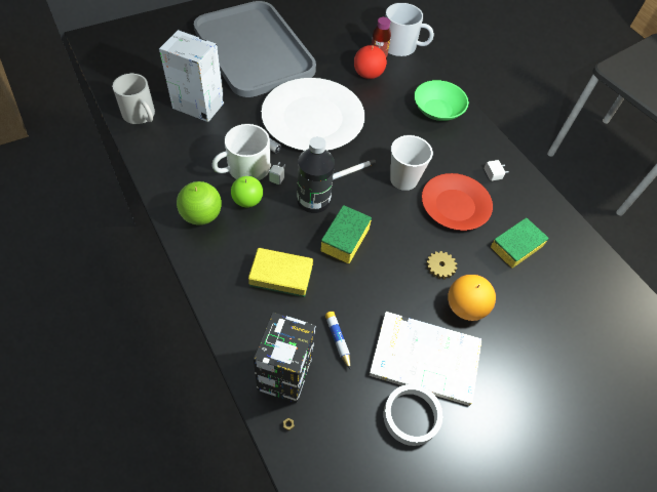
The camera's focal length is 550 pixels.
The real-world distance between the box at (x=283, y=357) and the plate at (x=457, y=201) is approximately 0.55 m.
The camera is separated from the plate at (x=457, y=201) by 1.16 m.
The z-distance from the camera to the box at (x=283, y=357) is 0.80 m.
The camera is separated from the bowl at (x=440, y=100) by 1.32 m.
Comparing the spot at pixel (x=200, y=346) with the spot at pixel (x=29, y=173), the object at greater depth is the spot at pixel (x=29, y=173).
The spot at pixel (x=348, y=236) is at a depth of 1.05 m.
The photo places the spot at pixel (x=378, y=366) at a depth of 0.94 m.
